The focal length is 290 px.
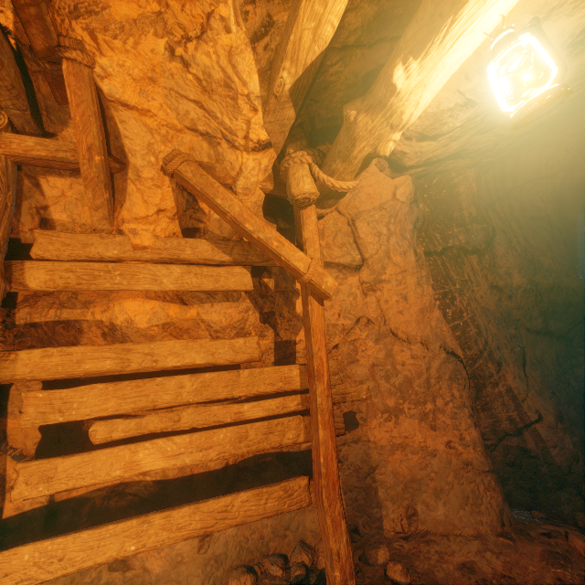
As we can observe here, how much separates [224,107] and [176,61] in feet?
1.47

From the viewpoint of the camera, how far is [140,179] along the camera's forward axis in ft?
8.34

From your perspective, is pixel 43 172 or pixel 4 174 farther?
pixel 43 172

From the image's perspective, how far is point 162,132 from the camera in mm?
2479

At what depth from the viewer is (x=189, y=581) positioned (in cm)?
276

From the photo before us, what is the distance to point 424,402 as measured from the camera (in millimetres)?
3719

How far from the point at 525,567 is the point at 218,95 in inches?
199

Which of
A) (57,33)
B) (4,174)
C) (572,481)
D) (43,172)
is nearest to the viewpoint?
(57,33)

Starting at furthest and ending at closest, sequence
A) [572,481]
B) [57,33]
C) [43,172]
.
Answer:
[572,481] > [43,172] > [57,33]

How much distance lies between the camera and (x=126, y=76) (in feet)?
7.00

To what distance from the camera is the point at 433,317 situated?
13.3 ft

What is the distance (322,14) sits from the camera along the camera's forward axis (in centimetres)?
178

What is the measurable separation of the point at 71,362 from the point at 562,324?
23.6 ft

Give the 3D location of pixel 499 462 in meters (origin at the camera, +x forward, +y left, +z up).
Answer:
(3.98, -2.81, -2.31)

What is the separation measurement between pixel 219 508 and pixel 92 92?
3.35m

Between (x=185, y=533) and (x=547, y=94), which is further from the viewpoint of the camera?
(x=185, y=533)

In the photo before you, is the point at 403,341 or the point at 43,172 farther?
the point at 403,341

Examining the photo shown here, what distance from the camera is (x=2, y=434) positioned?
2484mm

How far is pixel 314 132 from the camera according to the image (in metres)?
3.15

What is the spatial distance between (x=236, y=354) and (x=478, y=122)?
3440 mm

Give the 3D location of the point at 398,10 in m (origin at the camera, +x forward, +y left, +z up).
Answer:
(2.07, -0.75, 2.00)

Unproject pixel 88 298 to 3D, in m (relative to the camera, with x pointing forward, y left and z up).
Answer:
(2.75, 1.92, -0.06)

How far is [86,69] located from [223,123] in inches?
39.5
